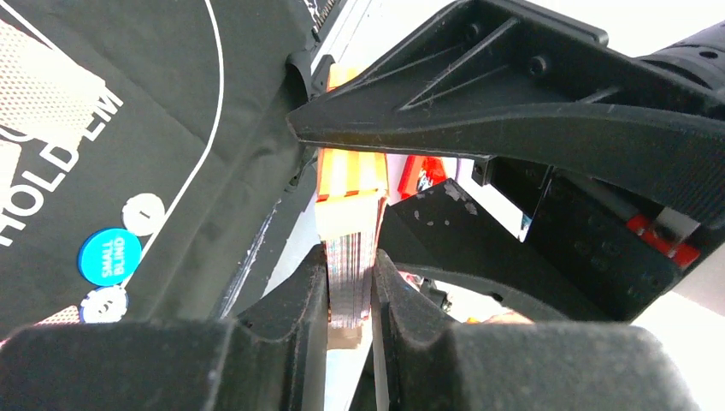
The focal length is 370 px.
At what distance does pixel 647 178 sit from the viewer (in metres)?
0.088

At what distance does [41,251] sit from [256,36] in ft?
0.997

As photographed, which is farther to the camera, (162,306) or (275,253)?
(275,253)

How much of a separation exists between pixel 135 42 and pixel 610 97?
350mm

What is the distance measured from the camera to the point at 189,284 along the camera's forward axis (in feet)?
1.305

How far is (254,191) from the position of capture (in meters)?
0.463

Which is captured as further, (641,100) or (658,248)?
(658,248)

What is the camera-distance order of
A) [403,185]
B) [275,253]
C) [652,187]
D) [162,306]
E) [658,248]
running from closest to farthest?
[652,187]
[658,248]
[162,306]
[275,253]
[403,185]

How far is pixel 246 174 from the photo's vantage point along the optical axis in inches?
17.66

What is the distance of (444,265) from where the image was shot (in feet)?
0.521

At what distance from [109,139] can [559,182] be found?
32.9 cm

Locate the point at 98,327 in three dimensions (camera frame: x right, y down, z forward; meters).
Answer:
(-0.023, 0.011, 0.033)

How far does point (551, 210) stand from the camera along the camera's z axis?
14.5 cm

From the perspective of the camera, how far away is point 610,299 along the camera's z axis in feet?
0.448

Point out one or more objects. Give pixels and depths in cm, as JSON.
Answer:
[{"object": "deck", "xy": [346, 258], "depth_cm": 11.1}]

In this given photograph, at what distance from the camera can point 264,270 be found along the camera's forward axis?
501mm

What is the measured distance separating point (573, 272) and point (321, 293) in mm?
109

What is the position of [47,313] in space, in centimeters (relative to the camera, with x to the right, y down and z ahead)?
(-23.9, 8.1, 28.3)
